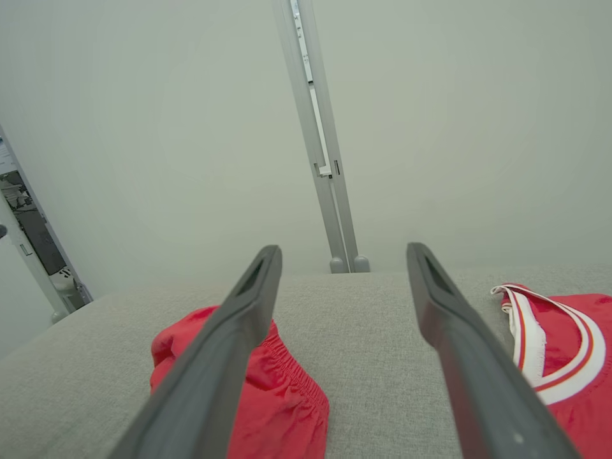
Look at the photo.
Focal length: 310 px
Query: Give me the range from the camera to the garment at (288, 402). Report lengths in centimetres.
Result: 22.9cm.
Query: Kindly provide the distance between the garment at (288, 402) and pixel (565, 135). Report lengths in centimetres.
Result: 72.2cm.
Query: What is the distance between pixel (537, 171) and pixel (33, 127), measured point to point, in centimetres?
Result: 141.0cm.
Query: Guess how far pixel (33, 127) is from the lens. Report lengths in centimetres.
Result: 101.1cm.
